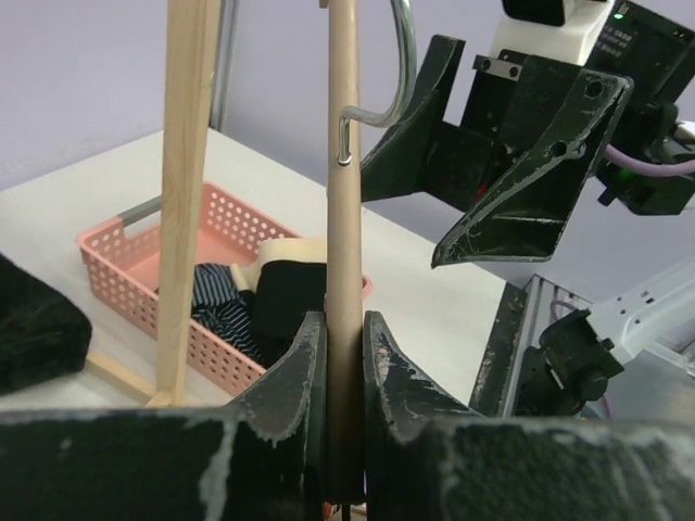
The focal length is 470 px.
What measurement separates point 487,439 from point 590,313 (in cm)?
58.2

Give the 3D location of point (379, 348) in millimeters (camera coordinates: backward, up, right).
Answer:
(-111, -21, 8)

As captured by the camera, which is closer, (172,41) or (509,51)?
(172,41)

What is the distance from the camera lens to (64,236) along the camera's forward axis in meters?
0.628

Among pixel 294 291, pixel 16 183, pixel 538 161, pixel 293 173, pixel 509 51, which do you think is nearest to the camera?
pixel 538 161

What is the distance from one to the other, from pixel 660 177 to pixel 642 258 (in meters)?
0.528

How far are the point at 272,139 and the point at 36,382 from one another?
0.665 metres

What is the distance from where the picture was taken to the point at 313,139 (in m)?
0.943

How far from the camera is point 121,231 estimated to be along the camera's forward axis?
1.891 feet

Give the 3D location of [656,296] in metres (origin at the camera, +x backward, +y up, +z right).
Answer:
(-0.505, -0.040, 0.338)

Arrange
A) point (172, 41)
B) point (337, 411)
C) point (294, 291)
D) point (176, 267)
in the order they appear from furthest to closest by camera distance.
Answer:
point (294, 291) → point (176, 267) → point (172, 41) → point (337, 411)

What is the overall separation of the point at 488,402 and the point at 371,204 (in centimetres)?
46.7

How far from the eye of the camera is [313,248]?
1.915 feet

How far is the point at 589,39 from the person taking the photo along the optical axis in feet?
0.837

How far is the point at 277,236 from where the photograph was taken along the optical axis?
64.7 cm

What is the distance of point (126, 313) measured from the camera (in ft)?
1.793

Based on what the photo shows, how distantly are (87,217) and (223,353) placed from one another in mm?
342

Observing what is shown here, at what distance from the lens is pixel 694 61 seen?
0.298 meters

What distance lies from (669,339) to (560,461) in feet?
3.179

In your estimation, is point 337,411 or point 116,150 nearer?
point 337,411

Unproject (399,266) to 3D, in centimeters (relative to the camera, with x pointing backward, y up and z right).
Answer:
(-78.7, -1.0, 8.7)

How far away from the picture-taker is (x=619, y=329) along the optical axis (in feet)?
1.695

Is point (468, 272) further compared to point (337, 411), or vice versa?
point (468, 272)
